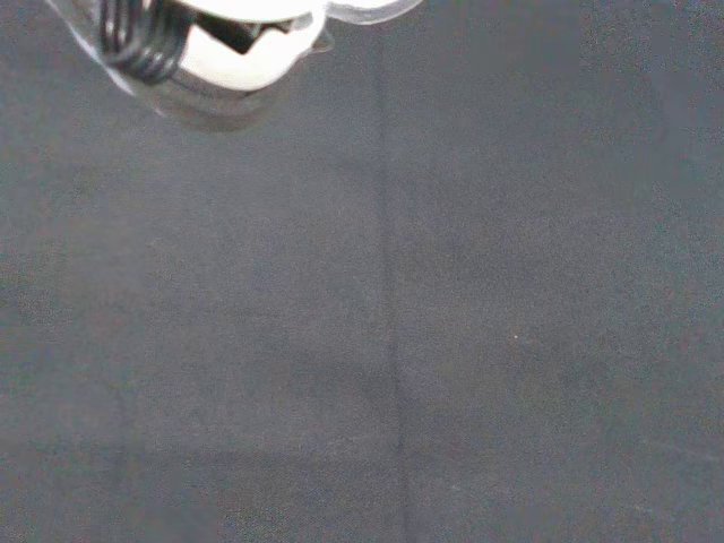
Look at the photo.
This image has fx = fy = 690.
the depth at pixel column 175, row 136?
38.0 cm.
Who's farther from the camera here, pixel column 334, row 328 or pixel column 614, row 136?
Pixel column 614, row 136.
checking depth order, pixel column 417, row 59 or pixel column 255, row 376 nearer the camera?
Pixel column 255, row 376.
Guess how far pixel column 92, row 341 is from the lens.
30.4 cm.
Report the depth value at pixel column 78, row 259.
32.4 cm.
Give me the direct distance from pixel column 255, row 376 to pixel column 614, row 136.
30.6 cm.
